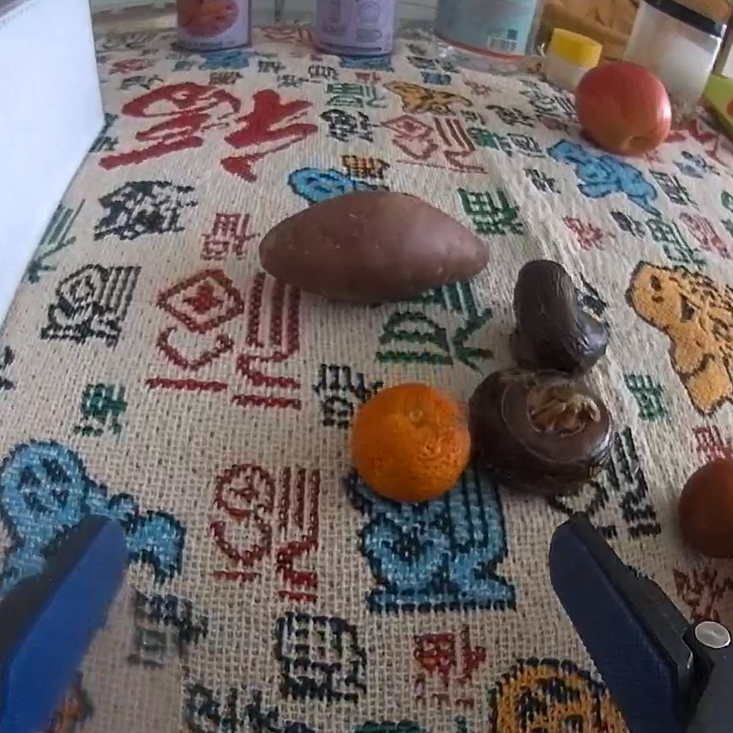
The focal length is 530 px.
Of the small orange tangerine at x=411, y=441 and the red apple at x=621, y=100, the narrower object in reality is the small orange tangerine.
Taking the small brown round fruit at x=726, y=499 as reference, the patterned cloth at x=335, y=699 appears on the left side in the photo.
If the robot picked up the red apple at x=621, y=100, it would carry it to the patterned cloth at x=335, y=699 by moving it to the left in the frame.
